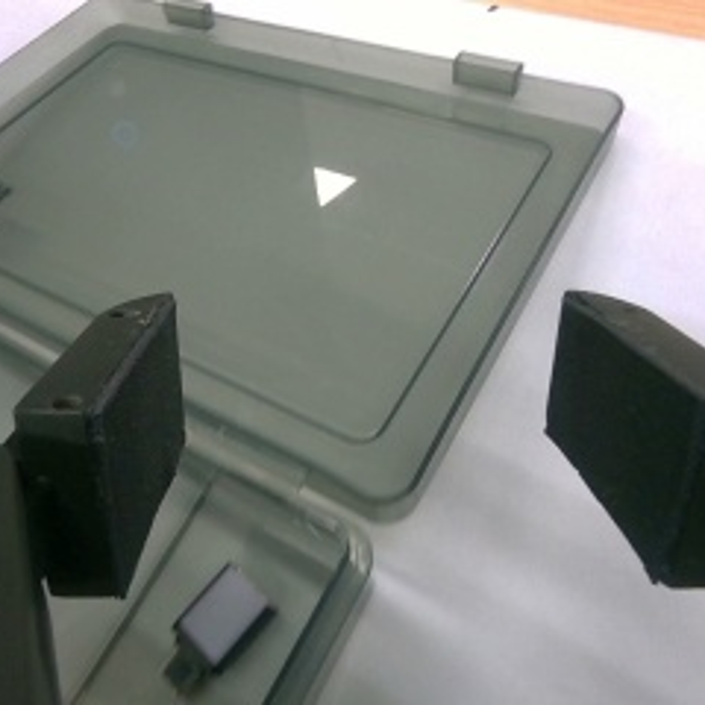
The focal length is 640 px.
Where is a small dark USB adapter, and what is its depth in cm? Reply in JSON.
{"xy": [215, 627], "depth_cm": 13.3}
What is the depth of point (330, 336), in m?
0.169
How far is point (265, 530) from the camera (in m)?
0.148
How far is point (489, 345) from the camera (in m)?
0.160
